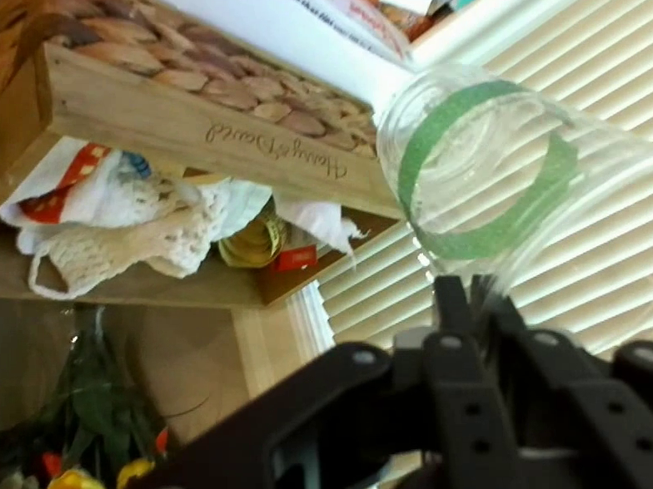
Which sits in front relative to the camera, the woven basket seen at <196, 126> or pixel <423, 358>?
The nearer one is pixel <423, 358>.

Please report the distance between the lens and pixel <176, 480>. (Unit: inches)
It's about 4 inches away.

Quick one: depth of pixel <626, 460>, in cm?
About 8 centimeters from the camera.

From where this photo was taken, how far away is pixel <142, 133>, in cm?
I'd say 31 centimeters.

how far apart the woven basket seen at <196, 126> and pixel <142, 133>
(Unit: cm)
Best guess: 4 centimeters.

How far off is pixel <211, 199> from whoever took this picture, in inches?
About 17 inches from the camera.

